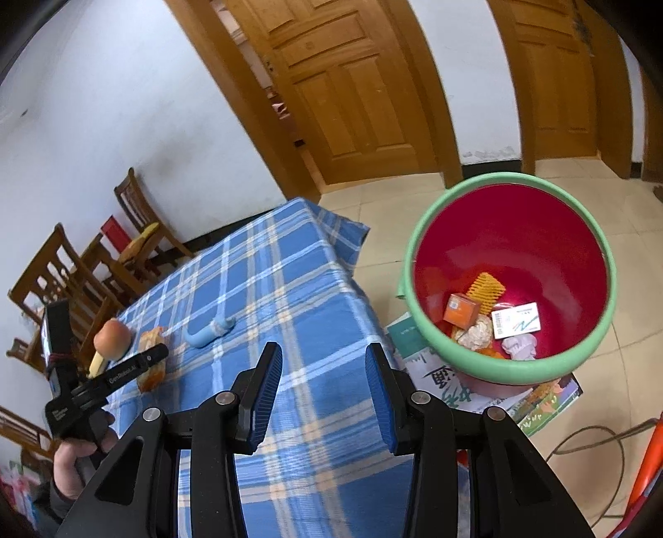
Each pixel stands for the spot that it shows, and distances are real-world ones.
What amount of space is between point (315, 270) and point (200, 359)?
163mm

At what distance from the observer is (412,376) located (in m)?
0.420

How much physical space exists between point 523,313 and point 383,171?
134.2 centimetres

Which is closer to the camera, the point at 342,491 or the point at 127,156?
the point at 342,491

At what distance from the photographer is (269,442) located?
16.3 centimetres

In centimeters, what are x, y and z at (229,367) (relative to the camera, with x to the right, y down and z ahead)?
(-9.3, 8.2, 22.8)

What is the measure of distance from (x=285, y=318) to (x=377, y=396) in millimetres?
162

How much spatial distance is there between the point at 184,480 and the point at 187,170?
1682mm

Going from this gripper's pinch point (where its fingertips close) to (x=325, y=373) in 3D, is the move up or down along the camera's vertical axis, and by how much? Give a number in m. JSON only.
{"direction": "down", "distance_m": 0.032}

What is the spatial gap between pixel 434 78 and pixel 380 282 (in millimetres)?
931

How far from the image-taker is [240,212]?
1.596 m

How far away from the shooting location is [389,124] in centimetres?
119.9

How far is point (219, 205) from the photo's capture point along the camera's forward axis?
5.124ft

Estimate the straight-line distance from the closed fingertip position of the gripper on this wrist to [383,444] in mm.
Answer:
73

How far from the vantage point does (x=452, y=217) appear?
0.290 m

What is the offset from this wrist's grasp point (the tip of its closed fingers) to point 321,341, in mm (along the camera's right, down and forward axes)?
(-4, 12, 79)

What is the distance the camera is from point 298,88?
1.185 metres

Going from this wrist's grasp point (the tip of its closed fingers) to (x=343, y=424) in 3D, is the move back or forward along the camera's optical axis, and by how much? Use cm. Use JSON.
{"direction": "forward", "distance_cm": 2.5}

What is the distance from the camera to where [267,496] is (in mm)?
131

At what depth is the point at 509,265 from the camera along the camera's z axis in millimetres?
331

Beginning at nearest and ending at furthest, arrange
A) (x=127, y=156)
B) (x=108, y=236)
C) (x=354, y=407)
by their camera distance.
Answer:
(x=354, y=407)
(x=127, y=156)
(x=108, y=236)

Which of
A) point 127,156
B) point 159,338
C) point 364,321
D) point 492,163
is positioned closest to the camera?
point 364,321

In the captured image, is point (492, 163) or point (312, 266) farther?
point (492, 163)

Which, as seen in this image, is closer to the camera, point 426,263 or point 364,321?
point 364,321

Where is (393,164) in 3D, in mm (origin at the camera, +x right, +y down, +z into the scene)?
(412, -718, 1388)

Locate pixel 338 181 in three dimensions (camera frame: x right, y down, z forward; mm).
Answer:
(91, -687, 1643)

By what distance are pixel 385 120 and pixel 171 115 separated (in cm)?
123.8
